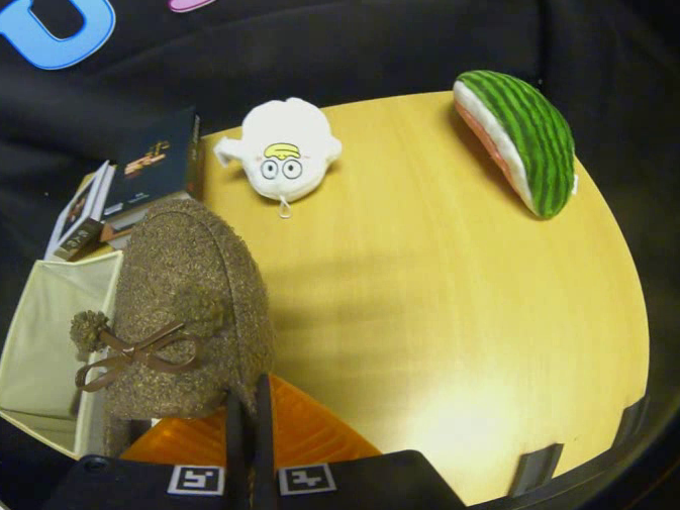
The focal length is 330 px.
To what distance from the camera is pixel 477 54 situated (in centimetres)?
66.7

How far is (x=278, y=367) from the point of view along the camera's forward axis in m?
0.384

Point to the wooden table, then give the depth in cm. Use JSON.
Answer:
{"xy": [457, 303], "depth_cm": 39.1}

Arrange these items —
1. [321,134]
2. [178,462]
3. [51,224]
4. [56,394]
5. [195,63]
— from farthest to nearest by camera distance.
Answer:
[51,224] → [195,63] → [321,134] → [56,394] → [178,462]

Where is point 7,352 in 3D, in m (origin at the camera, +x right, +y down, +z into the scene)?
(-0.396, 0.153, 0.236)

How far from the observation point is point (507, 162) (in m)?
0.413

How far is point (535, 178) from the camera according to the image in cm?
38.5

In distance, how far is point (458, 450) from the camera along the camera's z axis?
0.945 ft

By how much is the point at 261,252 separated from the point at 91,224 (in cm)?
32.2

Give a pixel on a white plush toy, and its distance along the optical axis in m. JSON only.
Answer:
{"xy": [285, 146], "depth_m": 0.463}

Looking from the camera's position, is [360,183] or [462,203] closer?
[462,203]

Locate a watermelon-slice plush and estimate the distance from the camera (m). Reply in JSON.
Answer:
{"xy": [522, 136], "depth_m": 0.372}

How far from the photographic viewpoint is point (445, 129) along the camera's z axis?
565 mm

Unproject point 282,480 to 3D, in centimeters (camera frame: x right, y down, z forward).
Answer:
(-0.9, 6.5, 6.4)

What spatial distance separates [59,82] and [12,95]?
6.65 inches

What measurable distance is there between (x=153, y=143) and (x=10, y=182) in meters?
0.768

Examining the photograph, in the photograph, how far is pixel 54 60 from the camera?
0.426 metres

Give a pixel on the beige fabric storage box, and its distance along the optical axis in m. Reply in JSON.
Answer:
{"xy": [37, 353], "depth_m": 0.281}

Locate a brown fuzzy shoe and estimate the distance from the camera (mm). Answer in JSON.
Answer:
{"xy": [189, 303], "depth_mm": 124}

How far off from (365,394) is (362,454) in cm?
29.0

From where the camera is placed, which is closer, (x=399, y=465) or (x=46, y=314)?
(x=399, y=465)

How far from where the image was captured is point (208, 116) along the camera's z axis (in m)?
0.731
